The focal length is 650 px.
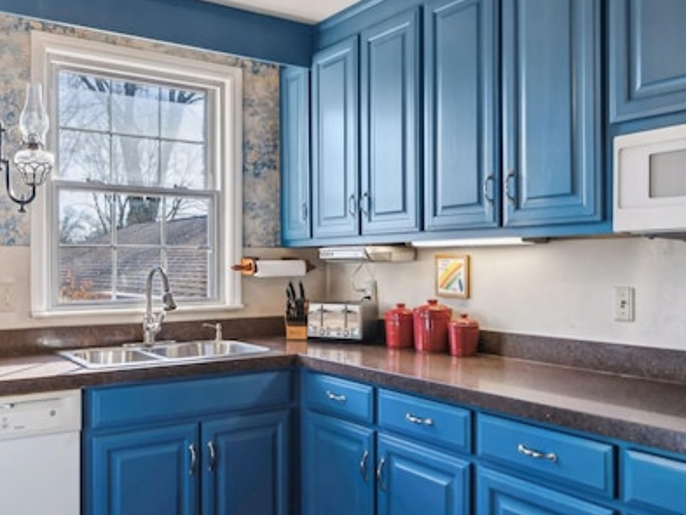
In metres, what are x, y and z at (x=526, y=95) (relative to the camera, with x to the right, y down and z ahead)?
(0.59, -0.53, 2.24)

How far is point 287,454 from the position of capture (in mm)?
2637

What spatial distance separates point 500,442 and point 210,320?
1.62 metres

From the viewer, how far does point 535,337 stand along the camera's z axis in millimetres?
2565

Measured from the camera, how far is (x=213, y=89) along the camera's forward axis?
126 inches

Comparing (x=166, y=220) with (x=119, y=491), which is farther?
(x=166, y=220)

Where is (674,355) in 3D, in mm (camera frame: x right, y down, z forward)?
(1015, 304, 2157)

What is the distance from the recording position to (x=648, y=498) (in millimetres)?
1585

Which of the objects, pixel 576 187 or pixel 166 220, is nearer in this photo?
pixel 576 187

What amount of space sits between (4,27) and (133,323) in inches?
52.7

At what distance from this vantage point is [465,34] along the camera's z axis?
244cm

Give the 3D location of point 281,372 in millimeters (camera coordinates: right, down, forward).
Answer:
(-251, 466, 2624)

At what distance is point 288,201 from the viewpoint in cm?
330

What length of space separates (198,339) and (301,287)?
60cm

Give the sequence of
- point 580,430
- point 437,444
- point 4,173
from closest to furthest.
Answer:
point 580,430 → point 437,444 → point 4,173

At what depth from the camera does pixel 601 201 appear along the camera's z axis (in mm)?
2028

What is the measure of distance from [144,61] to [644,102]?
204 centimetres

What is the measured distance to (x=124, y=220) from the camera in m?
2.94

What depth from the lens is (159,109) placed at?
3049 millimetres

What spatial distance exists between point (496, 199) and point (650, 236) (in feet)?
1.56

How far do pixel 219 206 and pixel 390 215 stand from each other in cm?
94

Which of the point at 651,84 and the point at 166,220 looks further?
the point at 166,220

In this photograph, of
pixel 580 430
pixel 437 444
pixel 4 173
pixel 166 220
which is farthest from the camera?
pixel 166 220
